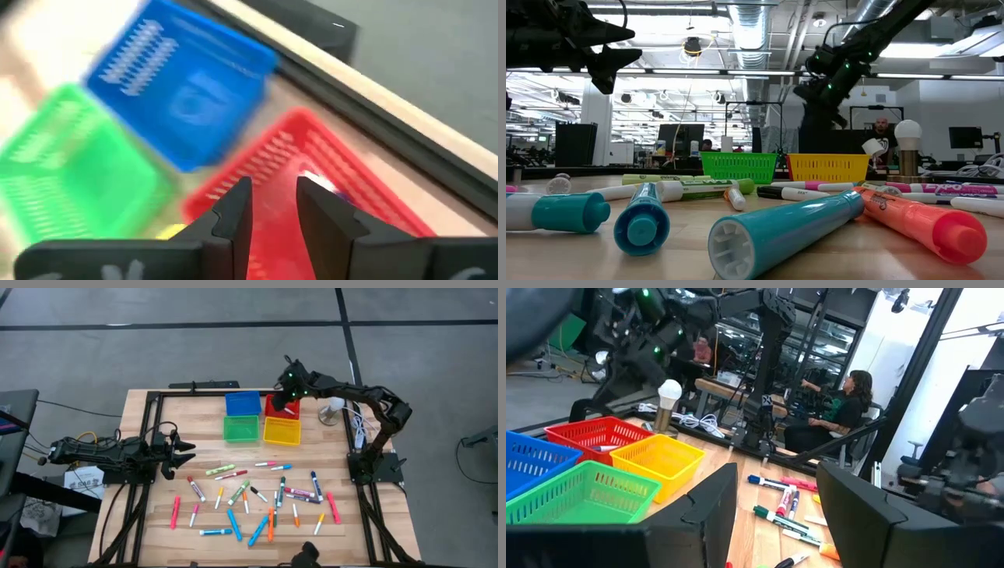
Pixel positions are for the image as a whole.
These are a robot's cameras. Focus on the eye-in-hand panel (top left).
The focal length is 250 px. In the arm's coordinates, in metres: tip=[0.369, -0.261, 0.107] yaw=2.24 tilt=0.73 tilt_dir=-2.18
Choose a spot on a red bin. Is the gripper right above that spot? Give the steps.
Red bin: at (314, 169)
Spot straight below the gripper: (295, 205)
Offset right in the picture ≈ 0.017 m
Offset up in the picture ≈ 0.030 m
Picture right, in the arm's axes = (cos(yaw), sin(yaw)) = (cos(2.24), sin(2.24)) = (-0.620, 0.784)
Picture up, in the arm's axes = (-sin(yaw), cos(yaw)) = (-0.784, -0.620)
Move = offset right × picture right + offset up × picture up = 0.017 × (-0.620, 0.784) + 0.030 × (-0.784, -0.620) = (-0.034, -0.005) m
New position = tip + move = (0.369, -0.261) + (-0.034, -0.005) = (0.335, -0.266) m
Distance to move = √((-0.034)² + (-0.005)²) = 0.034 m
Lined up (within 0.02 m)? 0.034 ≥ 0.02, so no
